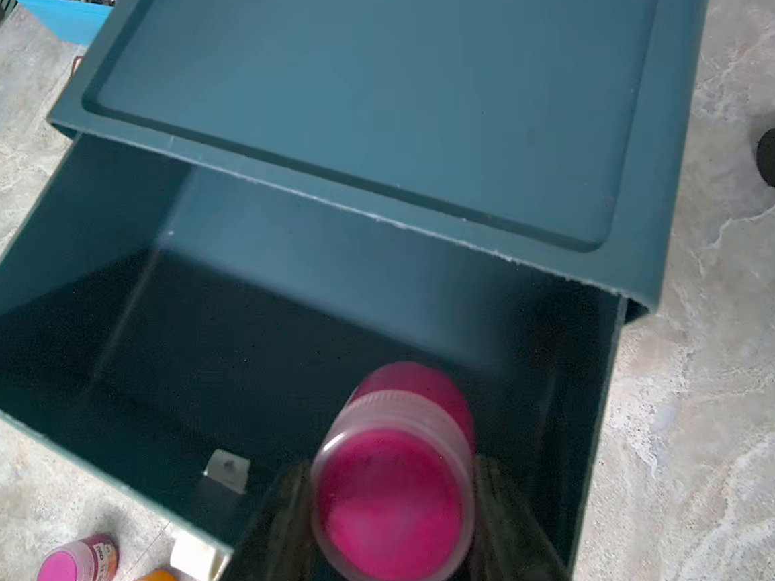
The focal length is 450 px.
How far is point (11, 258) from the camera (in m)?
0.148
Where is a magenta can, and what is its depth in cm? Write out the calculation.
Position in the image: (393, 512)
Opposite edges: (311, 479), (472, 479)
Size in pixels = 472 - 311 = 161 px
Real size: about 3.0 cm
Depth = focal length * real size / size in pixels = 450 * 3.0 / 161 = 8.4 cm
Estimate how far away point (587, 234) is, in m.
0.109
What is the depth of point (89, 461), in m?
0.126
